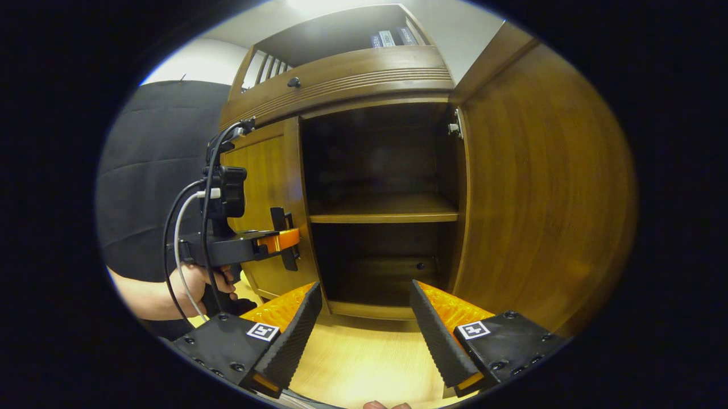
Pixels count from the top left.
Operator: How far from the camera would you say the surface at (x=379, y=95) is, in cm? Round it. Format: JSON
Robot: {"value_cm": 24}
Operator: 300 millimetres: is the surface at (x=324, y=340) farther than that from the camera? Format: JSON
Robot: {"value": true}
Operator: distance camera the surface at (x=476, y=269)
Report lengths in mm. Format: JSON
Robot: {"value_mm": 199}
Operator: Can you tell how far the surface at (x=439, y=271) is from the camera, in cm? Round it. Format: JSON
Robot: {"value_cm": 47}
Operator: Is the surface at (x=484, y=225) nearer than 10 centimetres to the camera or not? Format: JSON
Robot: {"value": false}
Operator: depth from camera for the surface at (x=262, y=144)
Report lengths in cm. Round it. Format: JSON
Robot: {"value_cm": 31}
